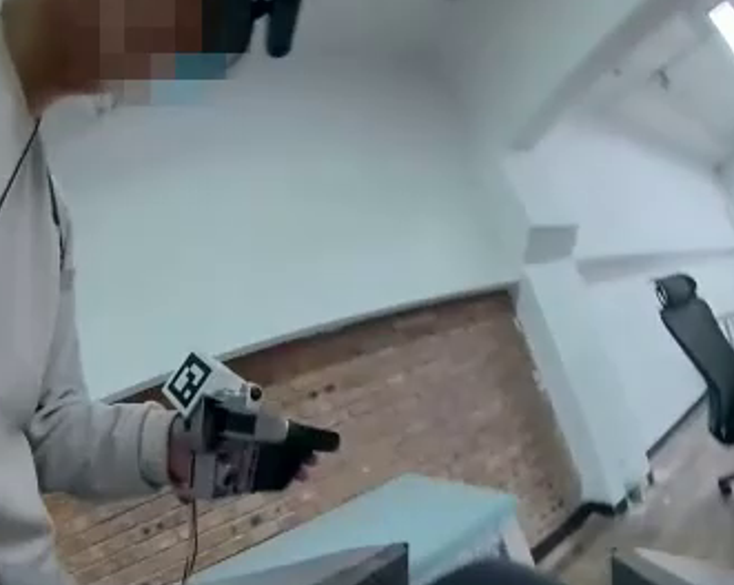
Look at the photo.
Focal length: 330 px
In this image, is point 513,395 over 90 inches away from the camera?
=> No
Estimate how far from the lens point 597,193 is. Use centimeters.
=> Approximately 236.9 centimeters
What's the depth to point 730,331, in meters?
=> Approximately 2.523 meters
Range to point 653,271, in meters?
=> Approximately 2.432 meters
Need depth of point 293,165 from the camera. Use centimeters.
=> Approximately 171.3 centimeters
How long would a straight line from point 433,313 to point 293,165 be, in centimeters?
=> Approximately 98.3 centimeters
